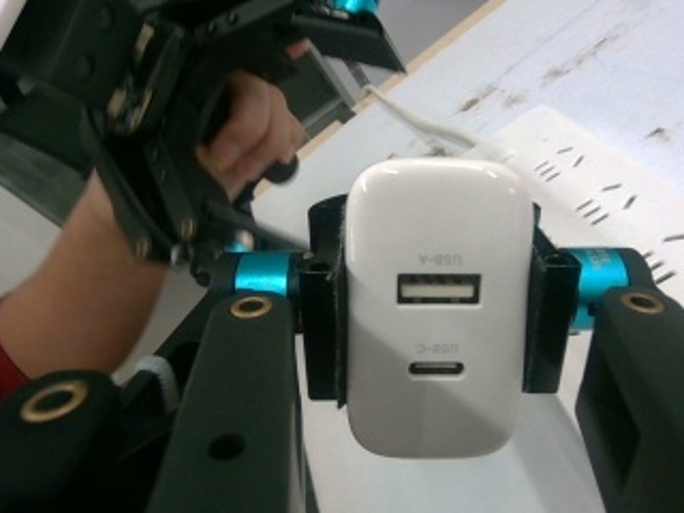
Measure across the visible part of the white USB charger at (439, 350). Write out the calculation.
Actual span ≈ 5.8 cm
Edges: (439, 159), (439, 456)
Span in pixels = 456 - 159 = 297 px
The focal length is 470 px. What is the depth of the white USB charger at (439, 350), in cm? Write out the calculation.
Depth = focal length × actual span / span in pixels = 470 × 5.8 / 297 = 9.2 cm
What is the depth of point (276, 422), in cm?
5.1
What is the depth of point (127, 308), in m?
0.32
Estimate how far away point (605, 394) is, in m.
0.07
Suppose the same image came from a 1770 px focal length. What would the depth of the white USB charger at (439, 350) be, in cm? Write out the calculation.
Depth = focal length × actual span / span in pixels = 1770 × 5.8 / 297 = 34.6 cm
